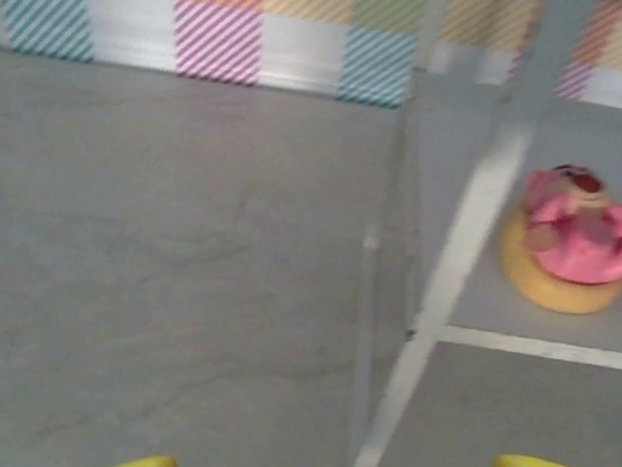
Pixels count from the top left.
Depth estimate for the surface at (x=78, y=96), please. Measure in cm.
57.3
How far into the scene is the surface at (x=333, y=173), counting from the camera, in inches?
21.1
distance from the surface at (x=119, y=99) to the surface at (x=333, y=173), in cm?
22.9
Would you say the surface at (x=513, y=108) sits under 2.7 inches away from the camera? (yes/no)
No
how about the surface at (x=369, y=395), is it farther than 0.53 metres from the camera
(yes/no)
No
